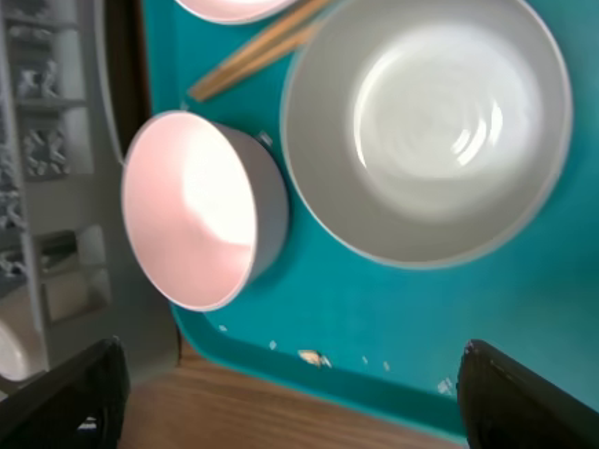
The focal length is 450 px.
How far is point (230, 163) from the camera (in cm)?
29.9
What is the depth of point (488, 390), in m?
0.08
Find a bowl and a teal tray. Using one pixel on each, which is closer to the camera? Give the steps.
Bowl: at (427, 103), depth ≈ 21.8 cm
Teal tray: at (580, 298), depth ≈ 19.4 cm
Depths: 19.4 < 21.8
Closer: teal tray
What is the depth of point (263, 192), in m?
0.24
